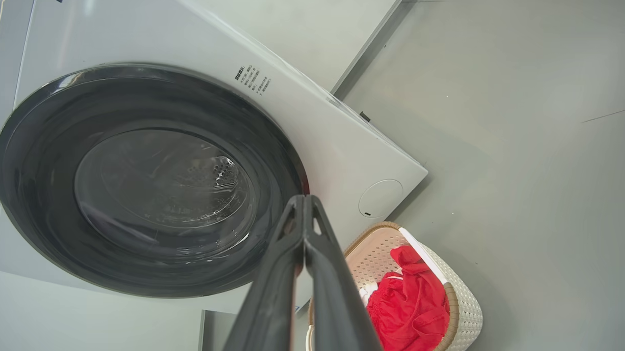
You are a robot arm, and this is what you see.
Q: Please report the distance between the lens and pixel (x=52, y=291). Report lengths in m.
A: 0.883 m
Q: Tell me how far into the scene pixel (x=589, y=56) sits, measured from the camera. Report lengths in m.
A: 0.420 m
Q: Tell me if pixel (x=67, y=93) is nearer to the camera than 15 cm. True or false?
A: false
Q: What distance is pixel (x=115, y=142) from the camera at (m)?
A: 0.393 m
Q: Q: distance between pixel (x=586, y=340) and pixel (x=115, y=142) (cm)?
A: 71.1 cm
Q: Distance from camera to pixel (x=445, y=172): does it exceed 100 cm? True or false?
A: false
